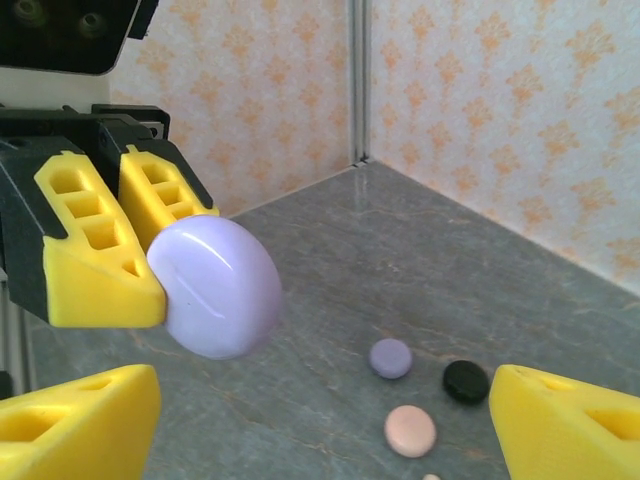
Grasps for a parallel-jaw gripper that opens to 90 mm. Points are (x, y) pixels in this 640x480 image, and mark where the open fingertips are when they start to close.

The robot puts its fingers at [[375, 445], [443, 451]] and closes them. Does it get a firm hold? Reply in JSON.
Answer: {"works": true}

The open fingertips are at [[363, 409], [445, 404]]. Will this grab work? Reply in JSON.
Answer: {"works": false, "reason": "slips"}

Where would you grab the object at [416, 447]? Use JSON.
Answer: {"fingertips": [[375, 426], [444, 444]]}

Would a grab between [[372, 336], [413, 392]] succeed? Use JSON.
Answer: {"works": true}

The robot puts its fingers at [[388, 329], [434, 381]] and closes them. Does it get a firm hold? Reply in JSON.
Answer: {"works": false, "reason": "slips"}

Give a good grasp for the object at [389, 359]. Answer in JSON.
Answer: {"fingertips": [[361, 359], [420, 367]]}

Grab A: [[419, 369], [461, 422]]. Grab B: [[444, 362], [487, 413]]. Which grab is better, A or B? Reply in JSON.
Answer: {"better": "B", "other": "misses"}

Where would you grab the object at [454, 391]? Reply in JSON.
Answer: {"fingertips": [[433, 373], [495, 397]]}

